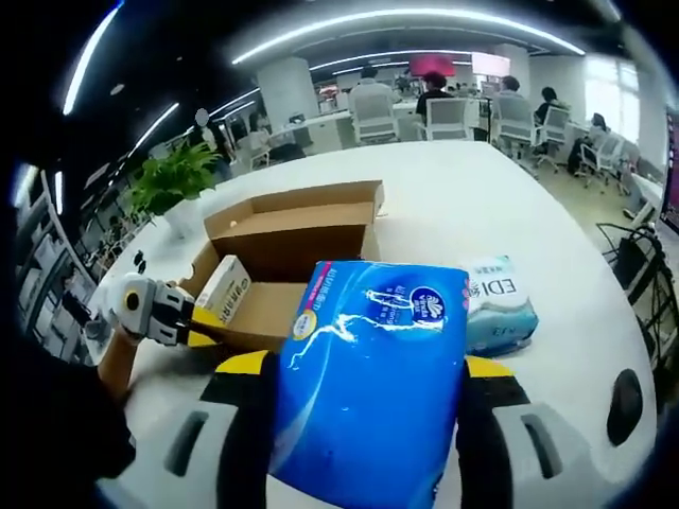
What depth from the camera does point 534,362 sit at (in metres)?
0.169

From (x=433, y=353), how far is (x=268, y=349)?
17.1 centimetres

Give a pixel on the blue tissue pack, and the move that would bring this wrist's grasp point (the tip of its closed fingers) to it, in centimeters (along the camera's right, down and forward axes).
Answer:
[370,393], offset (-0.5, 0.0, -4.9)

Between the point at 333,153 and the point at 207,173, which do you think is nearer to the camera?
the point at 207,173

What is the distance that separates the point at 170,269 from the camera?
1.584 ft

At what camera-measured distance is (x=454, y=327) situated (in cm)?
9.3

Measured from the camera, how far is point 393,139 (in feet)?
7.303

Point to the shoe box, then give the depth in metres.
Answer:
[292,249], 0.309 metres

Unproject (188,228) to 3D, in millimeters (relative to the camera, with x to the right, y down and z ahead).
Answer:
(-590, -107, 617)

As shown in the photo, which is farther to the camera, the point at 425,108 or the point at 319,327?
the point at 425,108

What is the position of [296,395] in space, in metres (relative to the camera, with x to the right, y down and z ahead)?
(-0.026, 0.060, 0.082)

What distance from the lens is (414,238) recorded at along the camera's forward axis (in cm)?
36.7

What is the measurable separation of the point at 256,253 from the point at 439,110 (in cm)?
224.0

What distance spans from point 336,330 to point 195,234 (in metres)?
0.743

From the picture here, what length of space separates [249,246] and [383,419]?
1.039 feet

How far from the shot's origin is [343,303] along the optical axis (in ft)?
0.358

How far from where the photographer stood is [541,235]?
0.301m

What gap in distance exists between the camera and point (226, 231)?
1.167 feet

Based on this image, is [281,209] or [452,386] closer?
[452,386]
